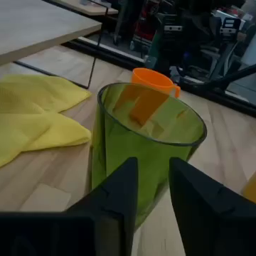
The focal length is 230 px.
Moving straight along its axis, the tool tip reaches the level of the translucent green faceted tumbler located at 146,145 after 4.4 centimetres.
